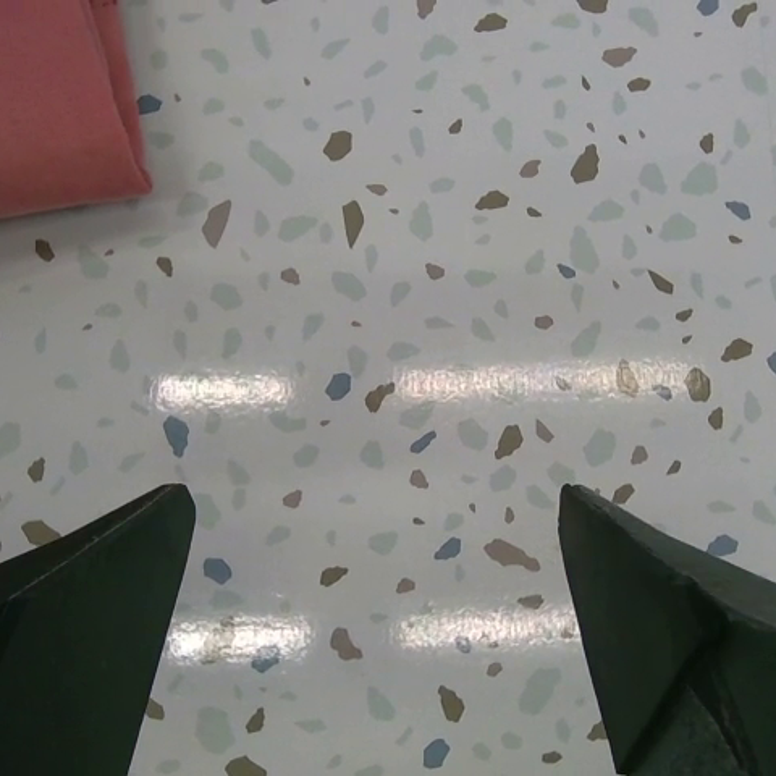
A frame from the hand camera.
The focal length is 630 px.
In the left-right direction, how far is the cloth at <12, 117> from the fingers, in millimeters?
Left: 161mm
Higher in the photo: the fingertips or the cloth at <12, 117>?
The cloth at <12, 117>
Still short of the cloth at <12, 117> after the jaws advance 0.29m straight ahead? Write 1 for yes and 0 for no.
0
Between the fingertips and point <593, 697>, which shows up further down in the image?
Point <593, 697>
